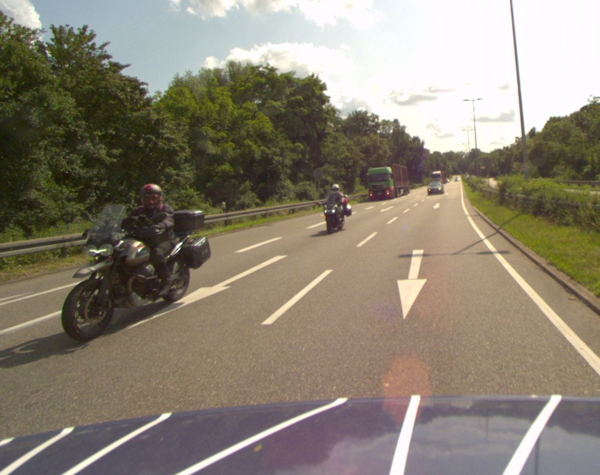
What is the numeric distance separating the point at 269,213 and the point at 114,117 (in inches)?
340

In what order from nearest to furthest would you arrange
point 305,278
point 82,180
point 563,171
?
point 305,278
point 82,180
point 563,171

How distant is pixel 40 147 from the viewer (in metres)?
15.6

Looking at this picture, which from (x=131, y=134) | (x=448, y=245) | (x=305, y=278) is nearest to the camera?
(x=305, y=278)

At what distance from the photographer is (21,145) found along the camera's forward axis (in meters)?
15.4

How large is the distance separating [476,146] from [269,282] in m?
40.1

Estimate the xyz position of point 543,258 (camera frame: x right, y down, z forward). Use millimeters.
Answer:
(4464, 469, 6904)

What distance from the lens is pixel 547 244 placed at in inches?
315

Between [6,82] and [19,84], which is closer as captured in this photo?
[6,82]

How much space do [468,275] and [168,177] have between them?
18.7 metres

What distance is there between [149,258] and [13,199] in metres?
11.4

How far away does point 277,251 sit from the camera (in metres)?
12.3

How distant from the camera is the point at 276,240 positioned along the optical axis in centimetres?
1524

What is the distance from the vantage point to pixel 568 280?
5.43 meters

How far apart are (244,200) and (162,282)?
2434 cm

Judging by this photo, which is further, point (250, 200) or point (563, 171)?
point (563, 171)

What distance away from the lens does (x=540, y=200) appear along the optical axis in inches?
473

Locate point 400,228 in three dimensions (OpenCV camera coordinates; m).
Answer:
(3.76, -0.28, 15.18)

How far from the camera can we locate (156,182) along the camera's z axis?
71.0 ft

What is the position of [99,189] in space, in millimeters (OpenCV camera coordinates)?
(-7272, -1955, 18681)

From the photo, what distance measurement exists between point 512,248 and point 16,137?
1507 centimetres

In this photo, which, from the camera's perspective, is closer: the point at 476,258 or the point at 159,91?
the point at 476,258

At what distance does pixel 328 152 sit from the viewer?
47.3 m
